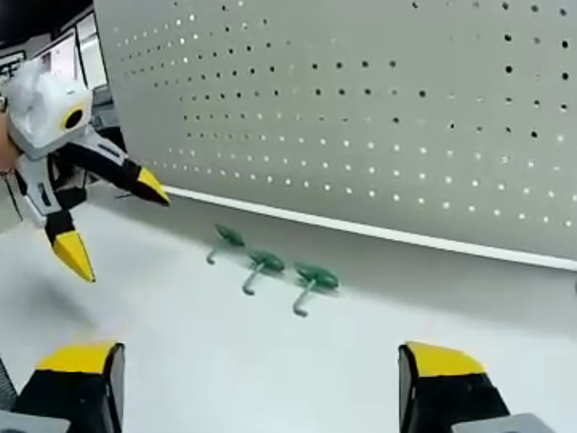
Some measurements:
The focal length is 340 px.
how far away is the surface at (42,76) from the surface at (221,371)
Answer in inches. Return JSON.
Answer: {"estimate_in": 11.5}
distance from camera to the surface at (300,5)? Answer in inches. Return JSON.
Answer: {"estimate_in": 10.9}
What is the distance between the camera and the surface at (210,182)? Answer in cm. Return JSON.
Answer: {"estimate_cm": 46.9}
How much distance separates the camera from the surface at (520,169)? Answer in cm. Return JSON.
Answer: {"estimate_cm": 24.6}
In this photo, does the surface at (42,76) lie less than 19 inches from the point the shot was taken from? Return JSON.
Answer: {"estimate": true}
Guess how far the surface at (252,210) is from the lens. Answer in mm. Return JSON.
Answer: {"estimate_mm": 447}
